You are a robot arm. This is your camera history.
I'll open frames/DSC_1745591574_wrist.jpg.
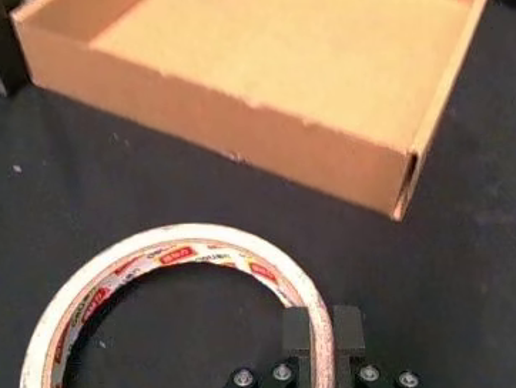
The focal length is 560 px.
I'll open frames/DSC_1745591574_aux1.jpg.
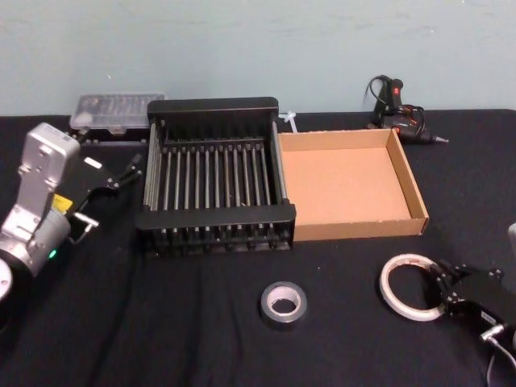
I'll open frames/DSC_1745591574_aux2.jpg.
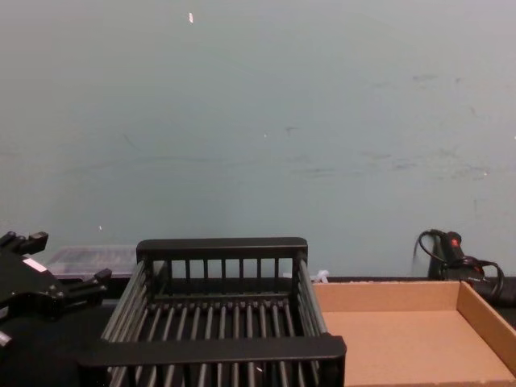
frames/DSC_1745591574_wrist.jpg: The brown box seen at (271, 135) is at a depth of 9.2 in.
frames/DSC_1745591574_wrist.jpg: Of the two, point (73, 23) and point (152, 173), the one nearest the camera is point (152, 173).
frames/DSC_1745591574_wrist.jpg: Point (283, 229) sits 9.1 in from the camera.
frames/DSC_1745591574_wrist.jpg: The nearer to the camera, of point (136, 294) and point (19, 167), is point (136, 294).
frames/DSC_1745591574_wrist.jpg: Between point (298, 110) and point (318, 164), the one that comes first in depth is point (318, 164).
